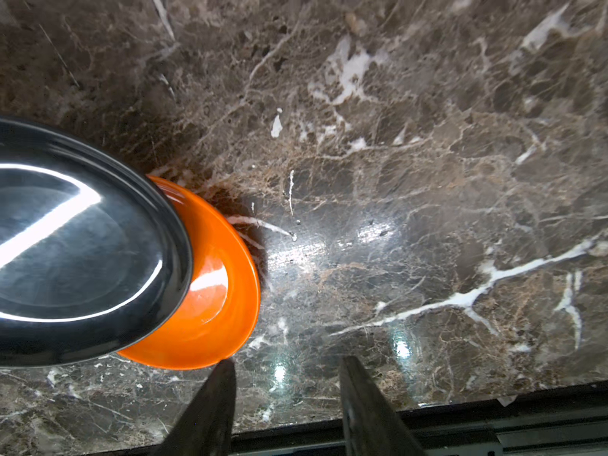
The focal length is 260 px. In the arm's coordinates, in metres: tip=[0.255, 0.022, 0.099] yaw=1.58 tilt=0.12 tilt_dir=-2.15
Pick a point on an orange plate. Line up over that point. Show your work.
Orange plate: at (209, 328)
Where the gripper would land: (298, 249)
Error right in the image ≈ -0.071 m
Error up in the image ≈ -0.067 m
Image right, in the arm's axes = (cos(yaw), sin(yaw)) = (cos(1.58), sin(1.58)) = (-0.009, 1.000)
Image up, in the arm's axes = (-sin(yaw), cos(yaw)) = (-1.000, -0.009)
Move = error right × image right + error up × image up = -0.071 × (-0.009, 1.000) + (-0.067) × (-1.000, -0.009) = (0.068, -0.070) m
Goal = tip + move = (0.255, 0.022) + (0.068, -0.070) = (0.323, -0.048) m
Distance to move = √(0.068² + (-0.070)²) = 0.098 m
Lined up already (within 0.02 m)? 0.098 ≥ 0.02, so no
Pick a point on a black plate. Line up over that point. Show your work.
Black plate: at (59, 252)
Where the gripper would land: (298, 249)
Error right in the image ≈ -0.132 m
Error up in the image ≈ 0.014 m
Image right, in the arm's axes = (cos(yaw), sin(yaw)) = (cos(1.58), sin(1.58)) = (-0.009, 1.000)
Image up, in the arm's axes = (-sin(yaw), cos(yaw)) = (-1.000, -0.009)
Move = error right × image right + error up × image up = -0.132 × (-0.009, 1.000) + 0.014 × (-1.000, -0.009) = (-0.013, -0.132) m
Goal = tip + move = (0.255, 0.022) + (-0.013, -0.132) = (0.242, -0.110) m
Distance to move = √((-0.013)² + (-0.132)²) = 0.133 m
Lined up already (within 0.02 m)? 0.133 ≥ 0.02, so no
